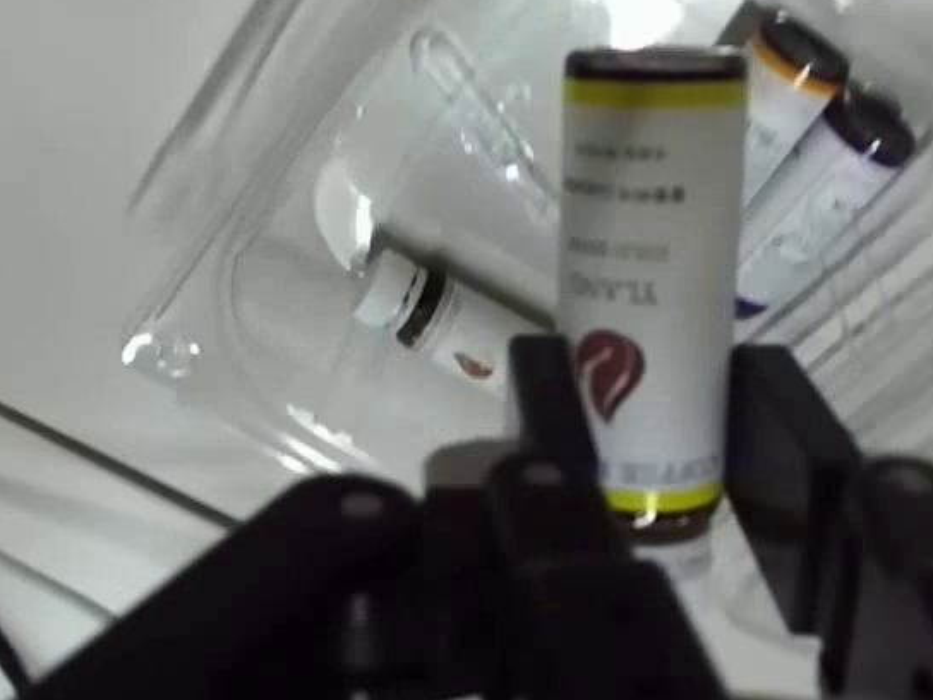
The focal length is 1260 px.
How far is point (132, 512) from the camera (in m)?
0.469
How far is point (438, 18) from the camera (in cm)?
32.7
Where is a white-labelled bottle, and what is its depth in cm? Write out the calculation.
Pixel: (649, 261)
Endpoints: (557, 293), (734, 298)
Apparent span = √((734 − 557)² + (298 − 293)²) = 177 px
True span ≈ 2.3 cm
Depth = focal length × true span / apparent span = 1260 × 2.3 / 177 = 16.4 cm
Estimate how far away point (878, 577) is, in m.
0.113
